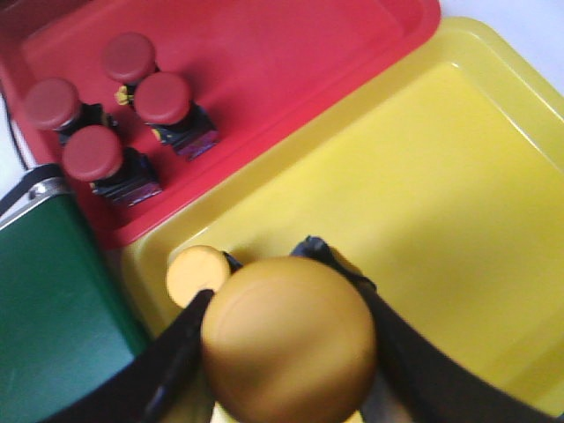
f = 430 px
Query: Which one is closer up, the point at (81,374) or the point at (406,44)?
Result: The point at (81,374).
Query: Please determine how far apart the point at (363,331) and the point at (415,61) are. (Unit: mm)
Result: Roughly 305 millimetres in a straight line.
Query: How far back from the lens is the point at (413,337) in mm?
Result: 84 millimetres from the camera.
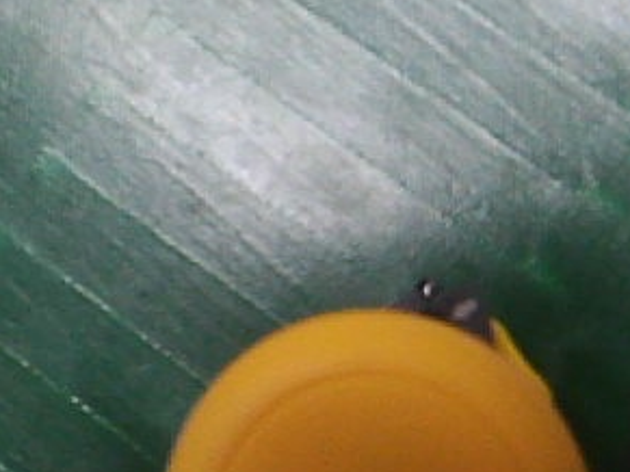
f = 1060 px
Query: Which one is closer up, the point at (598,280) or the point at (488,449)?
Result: The point at (488,449).
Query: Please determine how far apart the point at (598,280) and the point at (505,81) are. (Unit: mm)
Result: Roughly 34 millimetres in a straight line.
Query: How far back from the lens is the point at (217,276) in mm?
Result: 169 millimetres from the camera.
